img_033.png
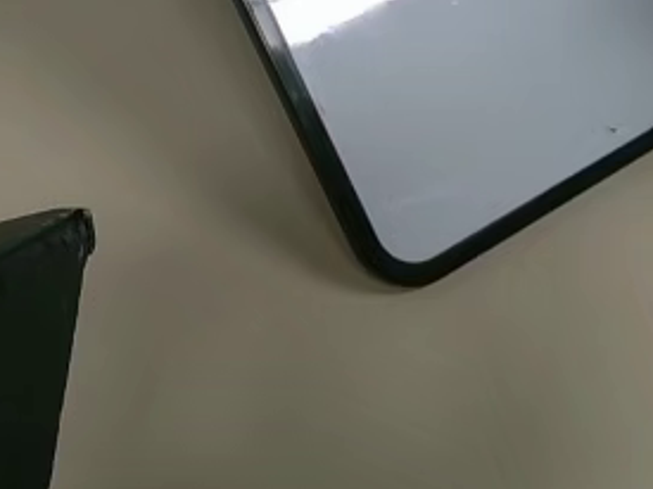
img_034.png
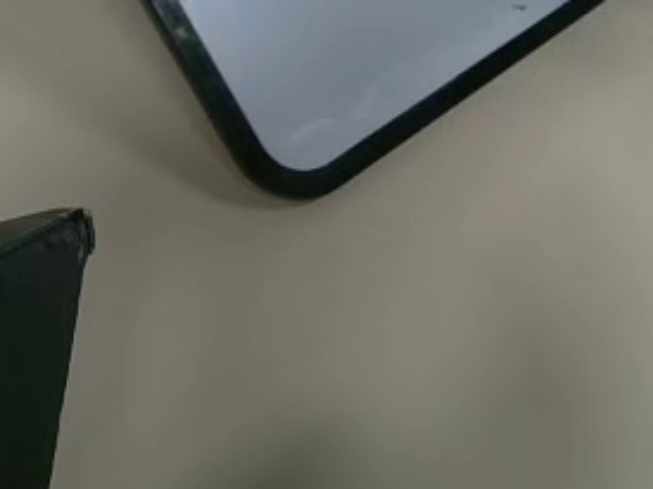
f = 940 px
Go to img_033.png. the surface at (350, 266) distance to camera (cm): 20
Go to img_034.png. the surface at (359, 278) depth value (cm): 16
